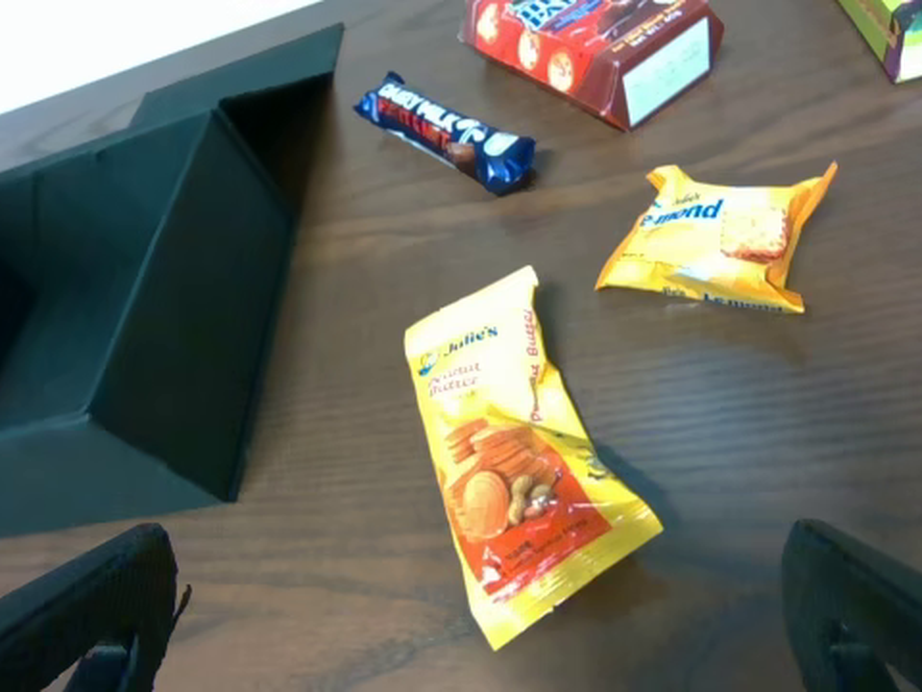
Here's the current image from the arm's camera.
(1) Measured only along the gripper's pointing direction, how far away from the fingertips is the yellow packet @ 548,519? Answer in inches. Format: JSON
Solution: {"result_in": 3.2}
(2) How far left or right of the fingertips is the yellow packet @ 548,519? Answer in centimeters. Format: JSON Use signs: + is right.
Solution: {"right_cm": 2.4}
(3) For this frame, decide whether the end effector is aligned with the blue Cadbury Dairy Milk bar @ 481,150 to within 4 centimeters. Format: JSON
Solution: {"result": true}
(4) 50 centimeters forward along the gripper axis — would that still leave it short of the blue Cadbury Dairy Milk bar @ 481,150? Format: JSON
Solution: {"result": false}
